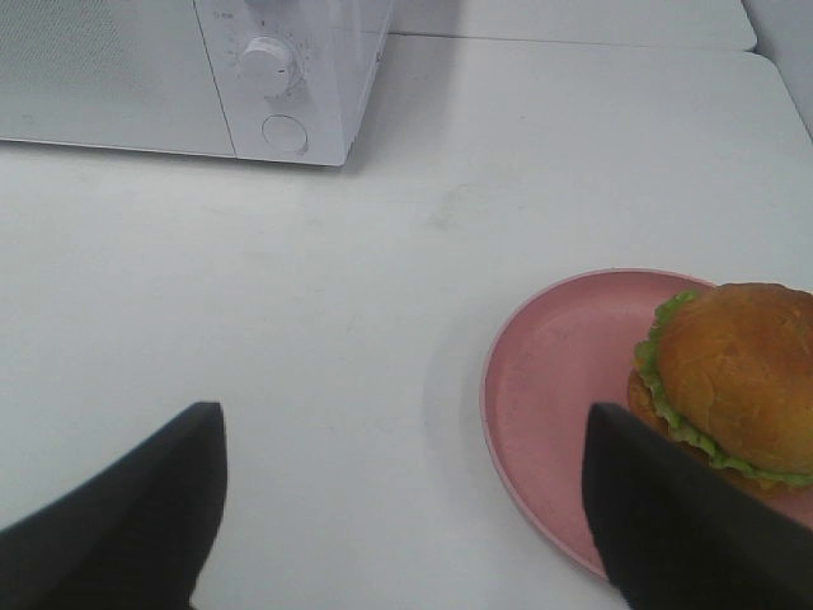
**Question:** With pixel rows counted downward from the top edge, which has the smaller row number, the burger @ <720, 378> or the round button @ <283, 132>?
**Answer:** the round button

**Question:** If both were identical tools, which would look smaller to this wrist camera, the round button @ <283, 132> or the burger @ <720, 378>?
**Answer:** the round button

**Question:** If the camera image were accidentally flipped horizontally twice, which side of the gripper would the round button @ <283, 132> be on, left or right?
**Answer:** left

**Question:** If the screen darkens row by row starting at the top, which of the burger @ <720, 378> or the round white knob @ <269, 69> goes dark first?
**Answer:** the round white knob

**Question:** Suppose the image is cut in two down the middle and only the left piece is saved. Is the part of the round pink plate @ <560, 359> in the saved piece?
**Answer:** no

**Question:** Assuming identical actual sizes, which would cover more pixels: the round white knob @ <269, 69> or the burger @ <720, 378>?
**Answer:** the burger

